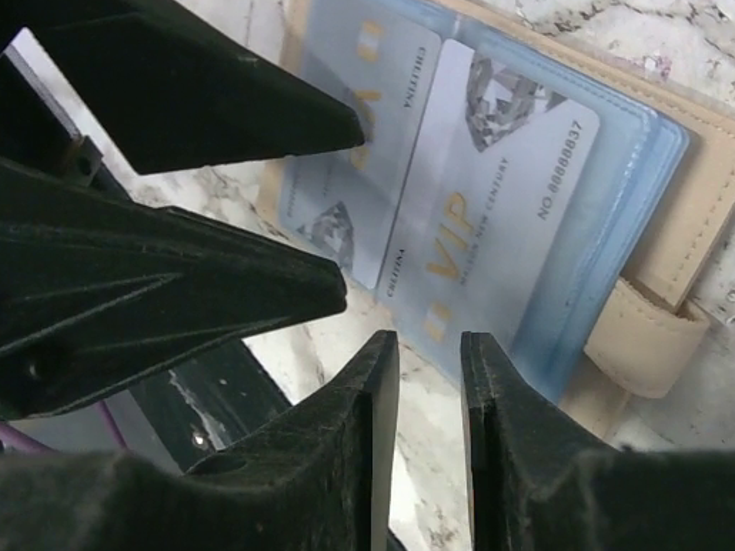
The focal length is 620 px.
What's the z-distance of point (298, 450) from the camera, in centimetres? I'd estimate 7.9 cm.
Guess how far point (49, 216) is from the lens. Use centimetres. Estimated at 12.5 cm.
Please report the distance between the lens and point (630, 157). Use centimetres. It's about 12.7 cm away.
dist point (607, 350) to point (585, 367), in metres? About 0.014 m.
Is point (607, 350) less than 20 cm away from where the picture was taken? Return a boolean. True
